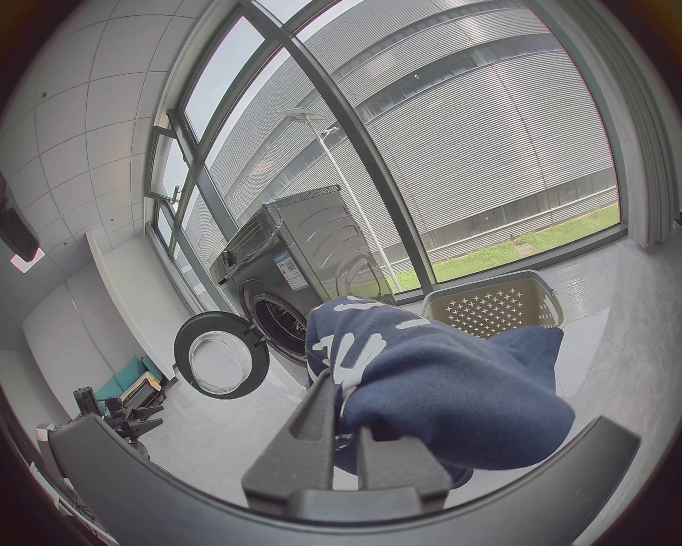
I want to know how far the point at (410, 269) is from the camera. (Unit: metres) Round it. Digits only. 1.18
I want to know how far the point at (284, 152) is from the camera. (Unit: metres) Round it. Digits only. 1.12
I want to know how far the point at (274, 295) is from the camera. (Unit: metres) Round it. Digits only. 0.59
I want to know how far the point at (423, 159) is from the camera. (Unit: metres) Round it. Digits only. 0.83
